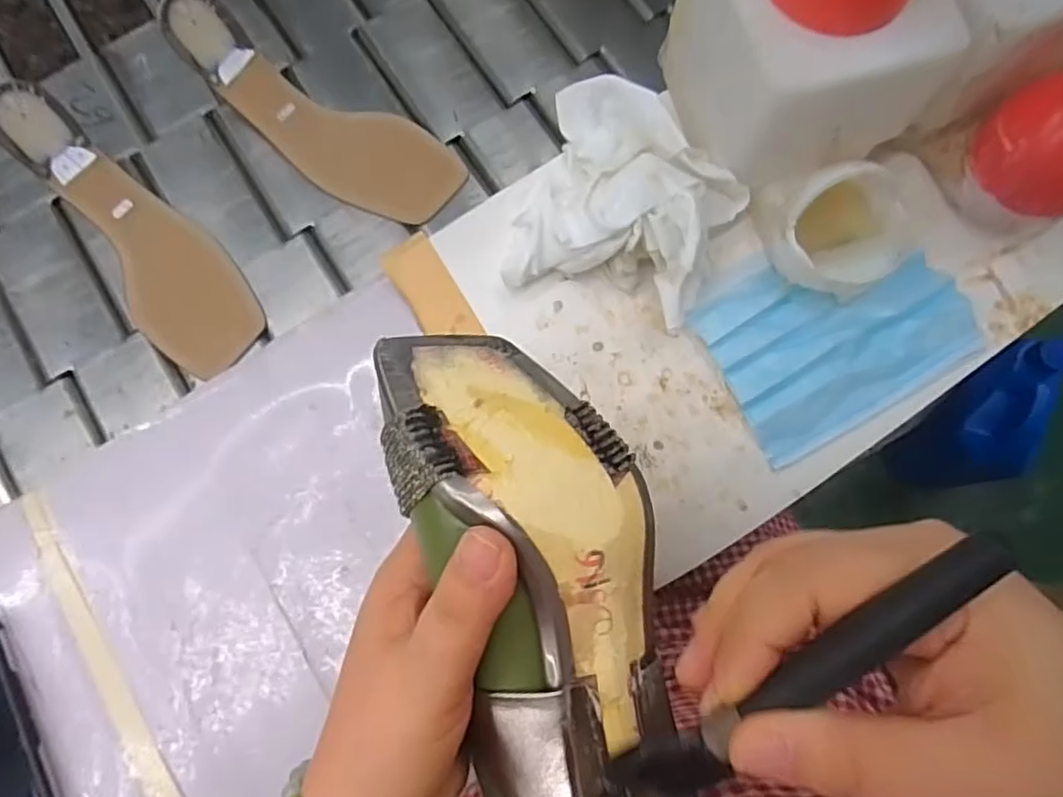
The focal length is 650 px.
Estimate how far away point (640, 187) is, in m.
0.362
